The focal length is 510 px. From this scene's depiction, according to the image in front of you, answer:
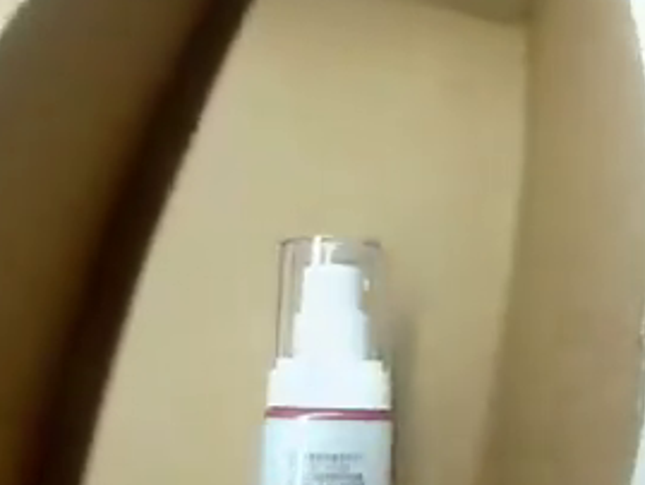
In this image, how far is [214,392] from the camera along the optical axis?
15.8cm

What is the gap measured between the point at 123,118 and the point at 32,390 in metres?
0.099

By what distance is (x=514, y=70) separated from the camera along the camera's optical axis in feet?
0.680

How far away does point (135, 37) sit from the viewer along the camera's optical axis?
0.534ft

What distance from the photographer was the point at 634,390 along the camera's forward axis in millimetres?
77

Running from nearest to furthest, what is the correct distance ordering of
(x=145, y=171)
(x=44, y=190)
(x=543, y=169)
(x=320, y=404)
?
(x=320, y=404) < (x=44, y=190) < (x=543, y=169) < (x=145, y=171)

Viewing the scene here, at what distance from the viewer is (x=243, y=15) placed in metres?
0.214

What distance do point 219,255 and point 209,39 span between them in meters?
0.101

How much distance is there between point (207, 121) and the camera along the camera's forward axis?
0.636ft

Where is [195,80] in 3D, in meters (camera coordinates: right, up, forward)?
(-0.052, 0.069, 0.201)

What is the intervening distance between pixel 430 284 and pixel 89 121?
0.127 meters

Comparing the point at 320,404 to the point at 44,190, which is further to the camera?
the point at 44,190

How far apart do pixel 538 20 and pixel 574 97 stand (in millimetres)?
74

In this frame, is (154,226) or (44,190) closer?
(44,190)

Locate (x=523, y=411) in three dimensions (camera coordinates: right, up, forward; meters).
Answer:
(0.057, -0.046, 0.129)

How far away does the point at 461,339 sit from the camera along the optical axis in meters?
0.167

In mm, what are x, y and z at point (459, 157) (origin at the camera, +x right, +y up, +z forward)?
(53, 33, 190)

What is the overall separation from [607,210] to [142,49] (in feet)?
0.523

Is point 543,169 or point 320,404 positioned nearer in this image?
point 320,404

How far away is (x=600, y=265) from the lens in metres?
0.106

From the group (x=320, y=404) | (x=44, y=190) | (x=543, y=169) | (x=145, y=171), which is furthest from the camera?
(x=145, y=171)

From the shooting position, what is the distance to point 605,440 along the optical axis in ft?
0.267

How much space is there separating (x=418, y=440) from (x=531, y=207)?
8.9cm
